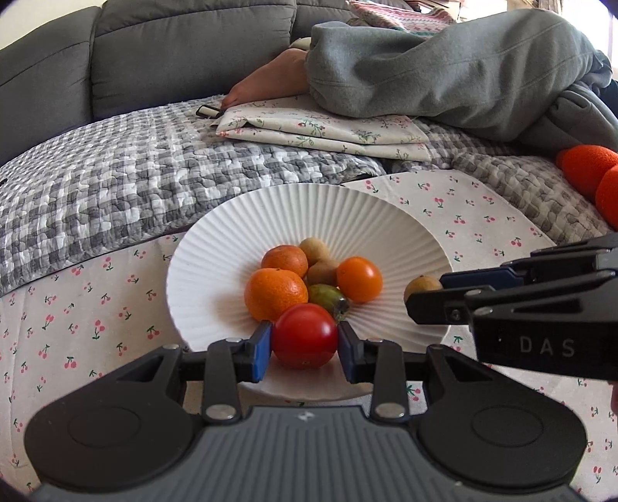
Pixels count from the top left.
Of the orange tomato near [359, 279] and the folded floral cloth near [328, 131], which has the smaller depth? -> the orange tomato
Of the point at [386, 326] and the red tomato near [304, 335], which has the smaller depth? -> the red tomato near [304, 335]
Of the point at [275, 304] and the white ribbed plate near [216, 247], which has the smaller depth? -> the point at [275, 304]
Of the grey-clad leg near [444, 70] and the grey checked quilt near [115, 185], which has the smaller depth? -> the grey checked quilt
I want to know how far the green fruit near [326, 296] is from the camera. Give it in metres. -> approximately 0.201 metres
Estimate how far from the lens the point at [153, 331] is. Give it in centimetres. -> approximately 20.4 centimetres
